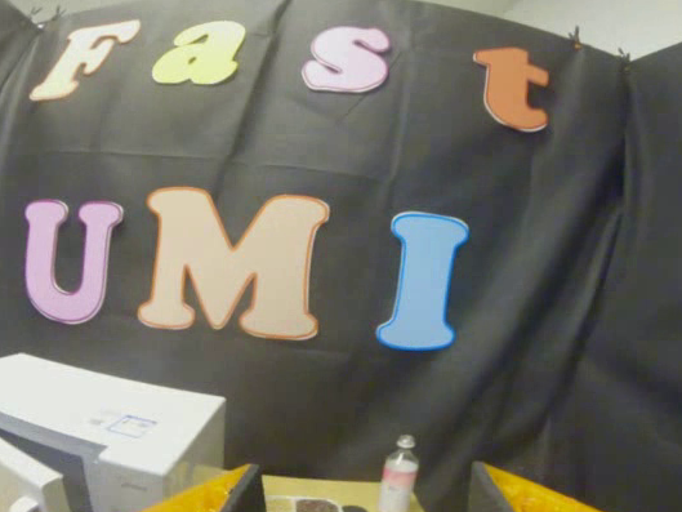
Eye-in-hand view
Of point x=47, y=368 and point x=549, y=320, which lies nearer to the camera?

Point x=47, y=368

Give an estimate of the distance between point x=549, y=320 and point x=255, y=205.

0.676 metres

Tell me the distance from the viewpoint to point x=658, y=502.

0.435 metres

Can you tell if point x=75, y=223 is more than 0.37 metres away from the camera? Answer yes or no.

Yes

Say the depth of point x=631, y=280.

0.704 metres

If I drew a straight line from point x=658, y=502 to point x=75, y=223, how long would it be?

1.324 metres

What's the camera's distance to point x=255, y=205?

0.808 metres

